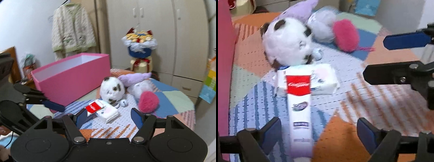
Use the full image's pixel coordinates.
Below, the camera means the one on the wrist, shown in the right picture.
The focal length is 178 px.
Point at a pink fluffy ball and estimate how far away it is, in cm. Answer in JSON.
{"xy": [345, 34], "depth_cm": 29.9}
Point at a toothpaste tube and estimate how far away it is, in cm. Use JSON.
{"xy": [300, 104], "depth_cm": 20.0}
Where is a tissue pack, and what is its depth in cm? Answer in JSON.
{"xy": [325, 80], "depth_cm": 23.6}
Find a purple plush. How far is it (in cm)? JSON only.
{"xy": [301, 6], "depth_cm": 30.6}
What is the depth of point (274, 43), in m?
0.238
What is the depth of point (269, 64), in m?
0.287
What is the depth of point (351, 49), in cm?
30.6
